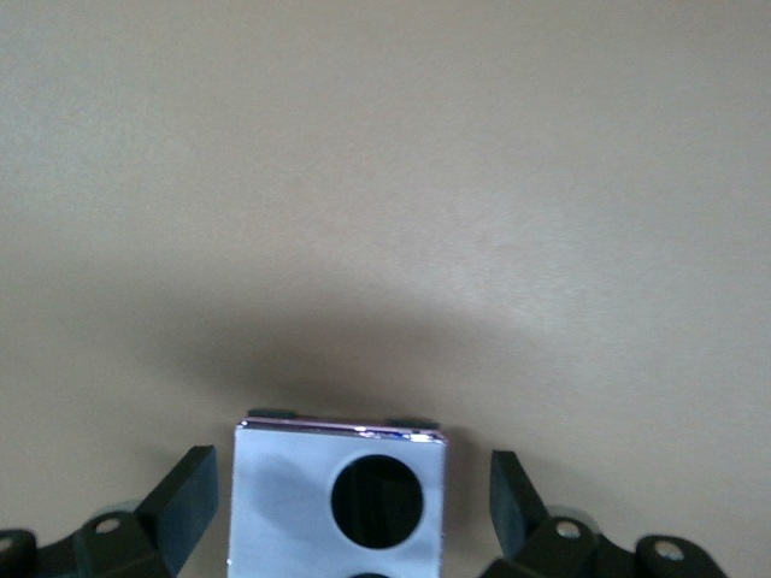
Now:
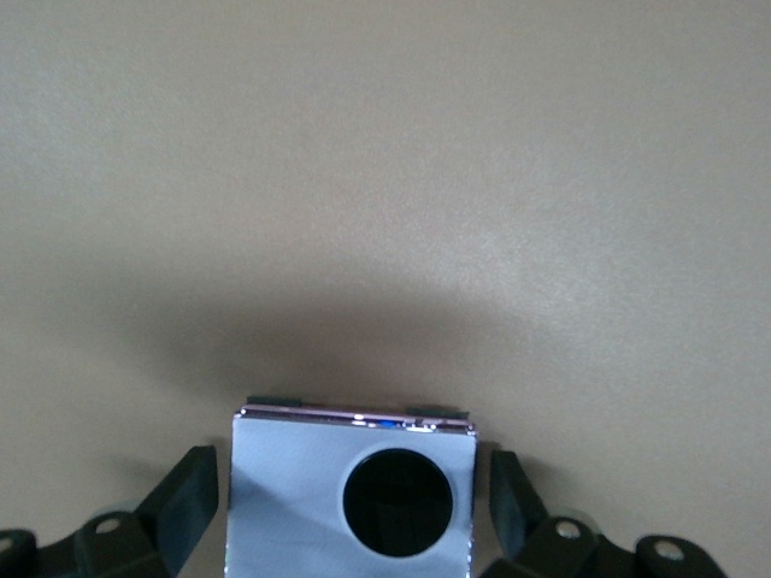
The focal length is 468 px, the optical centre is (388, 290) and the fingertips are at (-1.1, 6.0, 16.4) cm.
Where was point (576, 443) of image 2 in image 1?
[561, 445]
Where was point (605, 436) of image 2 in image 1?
[589, 438]
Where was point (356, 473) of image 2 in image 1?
[342, 476]
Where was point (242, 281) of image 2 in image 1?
[242, 291]
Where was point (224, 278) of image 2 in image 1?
[225, 289]
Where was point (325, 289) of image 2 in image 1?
[319, 299]
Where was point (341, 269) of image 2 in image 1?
[333, 280]
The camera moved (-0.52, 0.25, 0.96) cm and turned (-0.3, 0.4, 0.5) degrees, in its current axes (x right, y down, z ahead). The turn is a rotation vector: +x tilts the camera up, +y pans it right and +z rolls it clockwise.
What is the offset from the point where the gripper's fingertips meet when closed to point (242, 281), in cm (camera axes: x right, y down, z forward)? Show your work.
Match in image 1: (242, 291)
Lens distortion: small
With the camera's turn undone = (242, 291) rotated by (0.3, -0.4, -0.5) degrees = (238, 290)
Parallax in y = 290 - 281 = 9 px, too small to triangulate
Depth by eye ~ 15.6 cm
Right of the camera = (x - centre x) * depth / focal length = (242 - 388) * 15.6 / 468 = -4.9 cm
Down from the camera = (y - centre y) * depth / focal length = (281 - 290) * 15.6 / 468 = -0.3 cm
Offset = (right, down, depth) - fingertips = (-4.9, -0.3, 15.6) - (-1.1, 6.0, 16.4) = (-3.8, -6.3, -0.8) cm
Would closing now pinch that exact spot? no
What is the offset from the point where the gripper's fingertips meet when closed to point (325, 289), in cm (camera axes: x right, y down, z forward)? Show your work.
Match in image 1: (319, 299)
Lens distortion: small, but the shift is too small to rely on once the turn is undone
Depth by eye ~ 15.5 cm
Right of the camera = (x - centre x) * depth / focal length = (325 - 388) * 15.5 / 468 = -2.1 cm
Down from the camera = (y - centre y) * depth / focal length = (289 - 290) * 15.5 / 468 = 0.0 cm
Offset = (right, down, depth) - fingertips = (-2.1, 0.0, 15.5) - (-1.1, 6.0, 16.4) = (-1.0, -6.0, -0.9) cm
Would closing now pinch that exact spot? no
